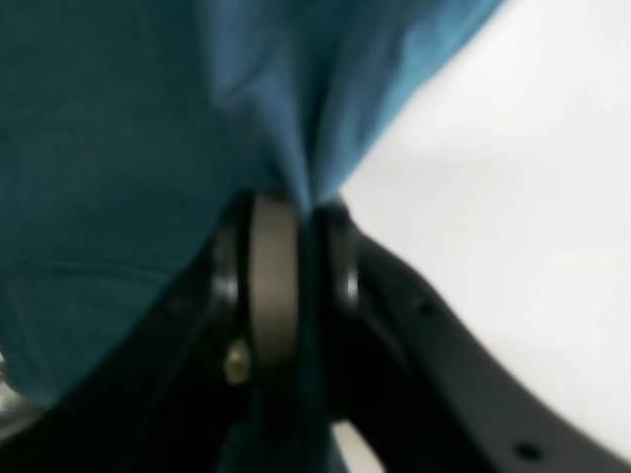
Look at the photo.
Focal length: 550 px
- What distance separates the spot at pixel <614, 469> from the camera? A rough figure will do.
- Roughly 6 cm.
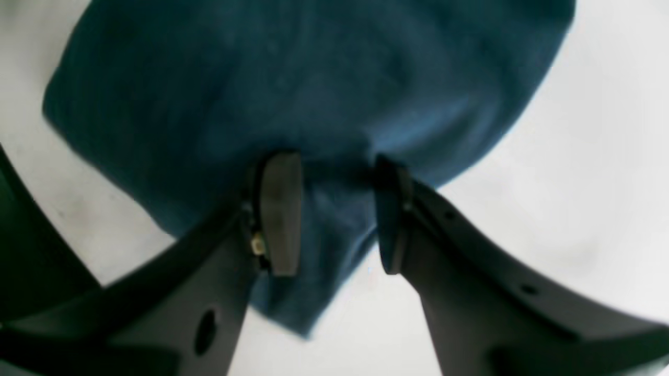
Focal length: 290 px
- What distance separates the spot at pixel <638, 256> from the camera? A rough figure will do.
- Roughly 15 cm.
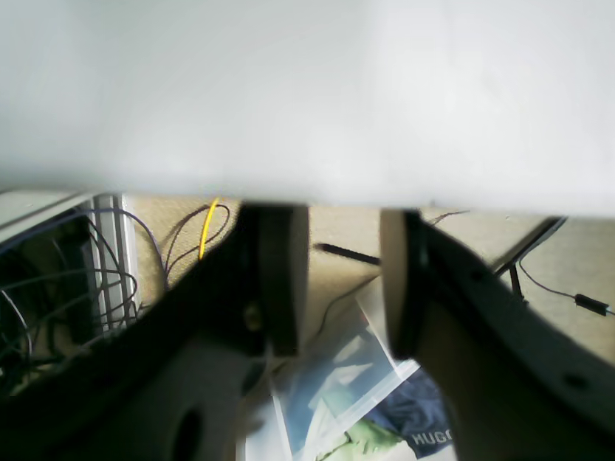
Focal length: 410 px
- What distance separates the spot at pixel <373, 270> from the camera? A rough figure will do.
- Roughly 94 cm.
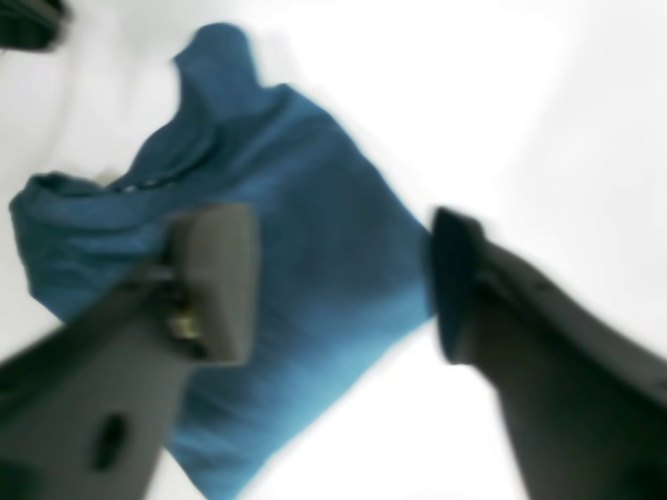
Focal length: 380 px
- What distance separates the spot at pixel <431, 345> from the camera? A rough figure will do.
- Roughly 26 cm.
